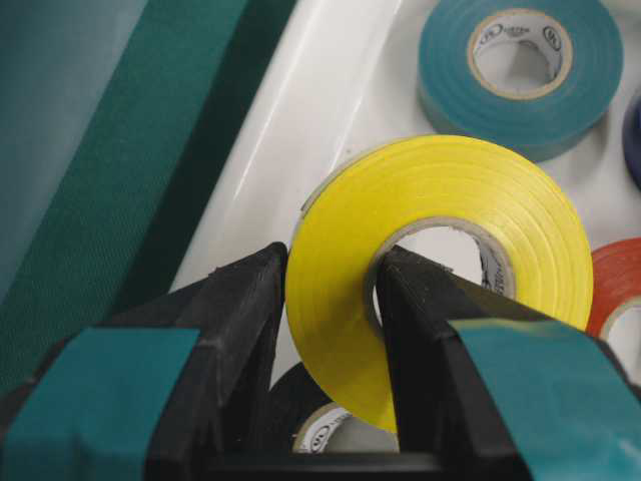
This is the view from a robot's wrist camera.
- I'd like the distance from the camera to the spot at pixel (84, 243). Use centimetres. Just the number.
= 24.8
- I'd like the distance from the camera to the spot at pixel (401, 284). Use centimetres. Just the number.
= 11.0
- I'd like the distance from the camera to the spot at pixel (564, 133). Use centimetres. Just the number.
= 21.7
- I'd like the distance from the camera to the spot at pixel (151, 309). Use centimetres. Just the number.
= 10.4
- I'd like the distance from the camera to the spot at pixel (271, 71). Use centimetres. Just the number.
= 21.4
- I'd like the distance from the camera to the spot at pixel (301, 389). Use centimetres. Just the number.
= 20.8
